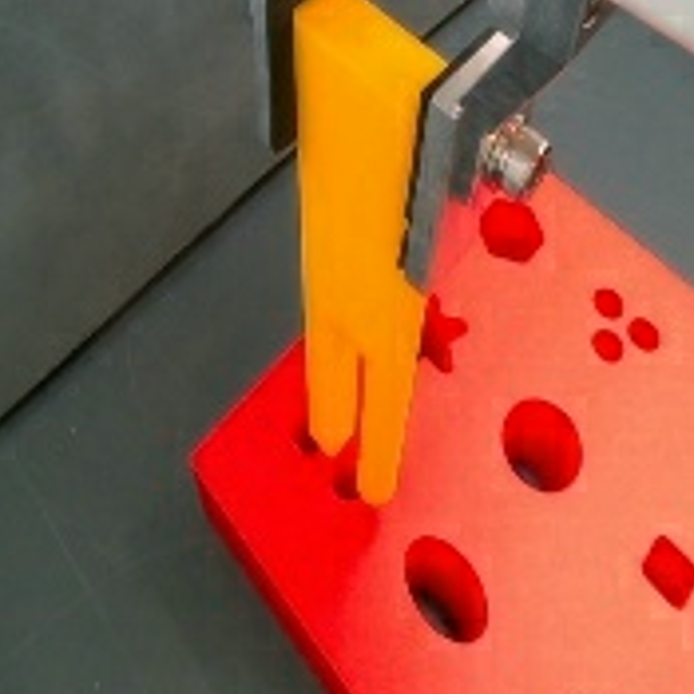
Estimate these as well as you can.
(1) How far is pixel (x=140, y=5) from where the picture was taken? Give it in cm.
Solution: 35.0 centimeters.
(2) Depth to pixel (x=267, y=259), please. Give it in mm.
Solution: 390 millimeters.
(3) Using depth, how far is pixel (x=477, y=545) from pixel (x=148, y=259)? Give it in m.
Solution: 0.226 meters.
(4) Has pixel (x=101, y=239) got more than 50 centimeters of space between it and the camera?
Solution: No.
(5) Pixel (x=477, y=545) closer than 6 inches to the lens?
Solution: No.
